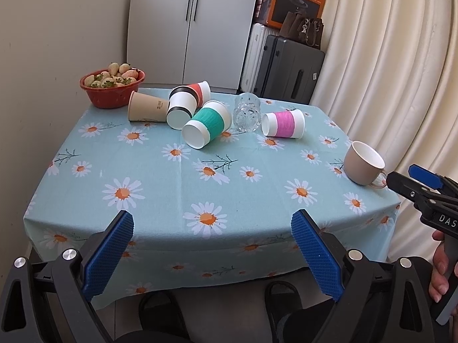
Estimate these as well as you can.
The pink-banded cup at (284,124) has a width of 64 millimeters.
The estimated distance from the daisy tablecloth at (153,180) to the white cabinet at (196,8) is 1570 millimeters.
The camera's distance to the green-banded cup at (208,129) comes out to 381 millimeters.
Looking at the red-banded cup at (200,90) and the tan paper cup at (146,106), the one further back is the red-banded cup.
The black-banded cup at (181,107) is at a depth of 420 millimeters.
